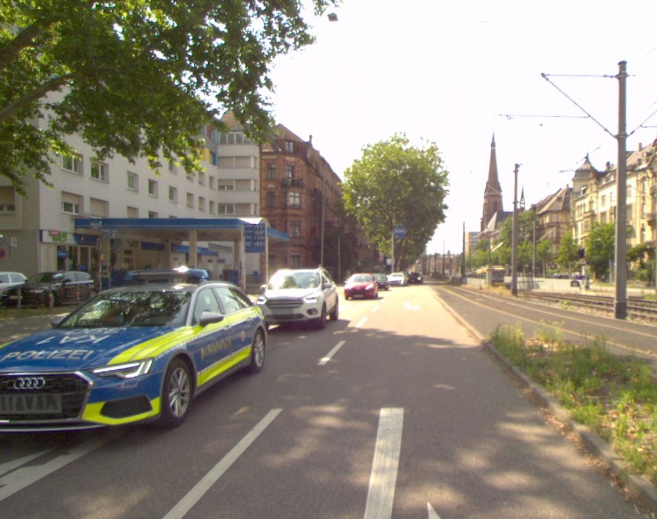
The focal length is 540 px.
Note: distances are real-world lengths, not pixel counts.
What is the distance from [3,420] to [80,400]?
1.90ft

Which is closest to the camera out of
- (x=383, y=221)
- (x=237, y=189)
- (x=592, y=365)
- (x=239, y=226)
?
(x=592, y=365)

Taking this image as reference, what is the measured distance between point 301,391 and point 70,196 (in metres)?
36.0

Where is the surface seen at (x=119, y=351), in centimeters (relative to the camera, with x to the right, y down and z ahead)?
(-202, 92, 563)

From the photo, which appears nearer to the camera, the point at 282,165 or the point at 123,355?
the point at 123,355

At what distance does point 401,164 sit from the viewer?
227 feet

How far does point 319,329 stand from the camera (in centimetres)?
1451

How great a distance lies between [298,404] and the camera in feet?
22.7

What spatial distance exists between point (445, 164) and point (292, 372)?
235ft

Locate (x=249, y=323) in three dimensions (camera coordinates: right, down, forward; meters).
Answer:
(-1.11, 0.97, 8.30)

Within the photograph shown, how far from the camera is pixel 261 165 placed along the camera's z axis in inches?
2641

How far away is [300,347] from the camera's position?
1222cm

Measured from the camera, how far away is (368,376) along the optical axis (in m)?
8.42

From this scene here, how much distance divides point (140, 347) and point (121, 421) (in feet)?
3.34

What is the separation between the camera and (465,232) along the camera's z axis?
194 feet

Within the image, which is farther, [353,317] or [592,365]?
[353,317]

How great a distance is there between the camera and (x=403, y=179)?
68.0 metres

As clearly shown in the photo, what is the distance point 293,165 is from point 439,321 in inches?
2114

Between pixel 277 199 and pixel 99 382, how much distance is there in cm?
6271

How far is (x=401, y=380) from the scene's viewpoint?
316 inches

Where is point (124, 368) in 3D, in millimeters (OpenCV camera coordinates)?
(-1815, 1006, 5169)

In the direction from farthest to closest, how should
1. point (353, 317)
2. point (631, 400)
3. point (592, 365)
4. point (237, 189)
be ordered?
1. point (237, 189)
2. point (353, 317)
3. point (592, 365)
4. point (631, 400)

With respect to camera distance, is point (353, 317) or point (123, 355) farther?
point (353, 317)
